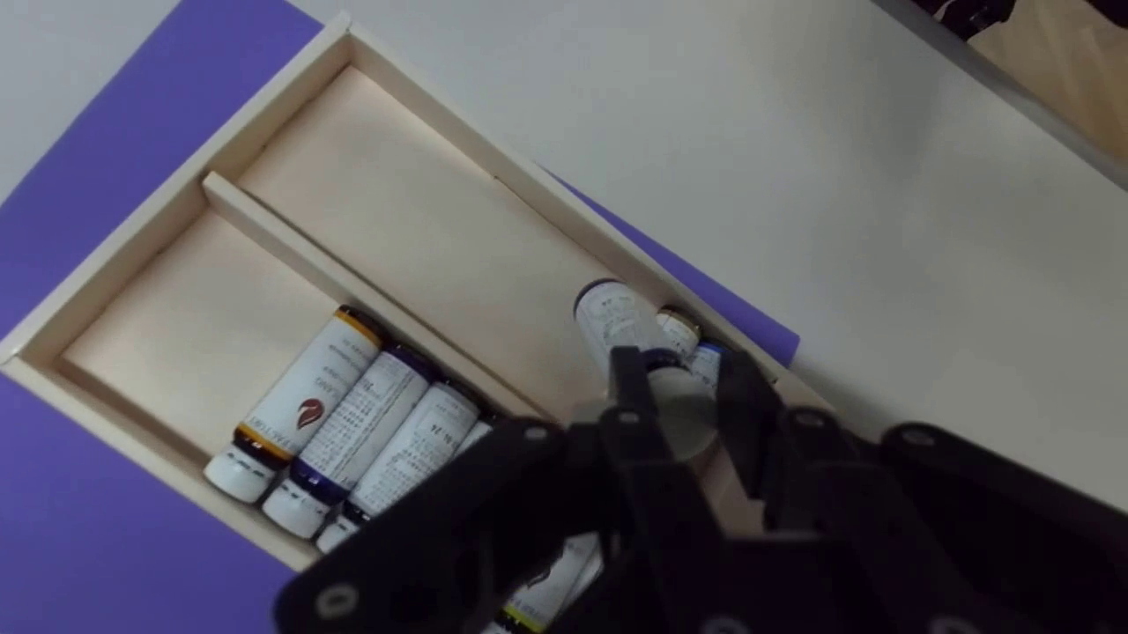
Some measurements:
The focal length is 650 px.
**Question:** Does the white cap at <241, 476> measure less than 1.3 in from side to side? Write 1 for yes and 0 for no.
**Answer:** 1

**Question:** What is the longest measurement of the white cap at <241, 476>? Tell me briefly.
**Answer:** The overall length of the white cap at <241, 476> works out to 0.8 in.

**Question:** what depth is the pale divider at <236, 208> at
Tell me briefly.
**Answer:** The pale divider at <236, 208> is at a depth of 9.5 in.

